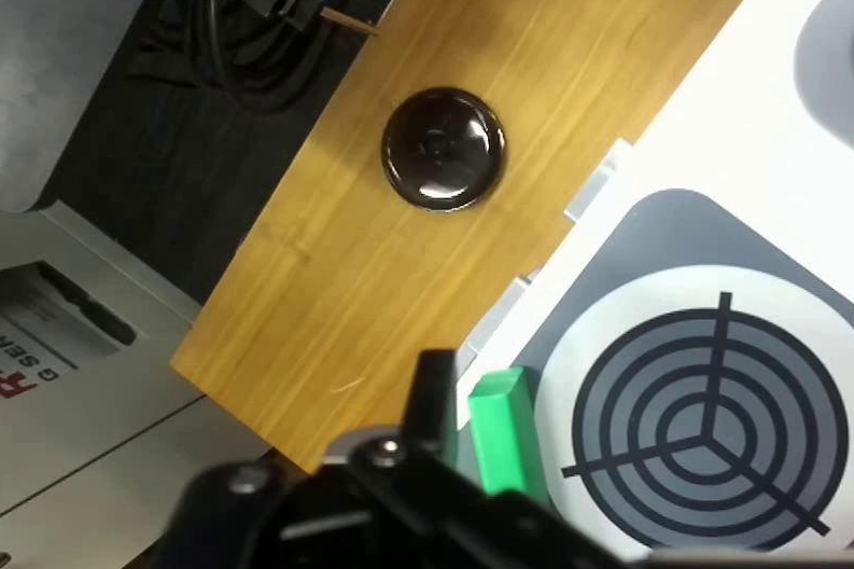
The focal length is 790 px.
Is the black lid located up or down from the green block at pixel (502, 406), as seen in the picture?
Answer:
Up.
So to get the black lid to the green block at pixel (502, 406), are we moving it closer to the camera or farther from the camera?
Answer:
Closer.
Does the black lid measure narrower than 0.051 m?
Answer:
No.
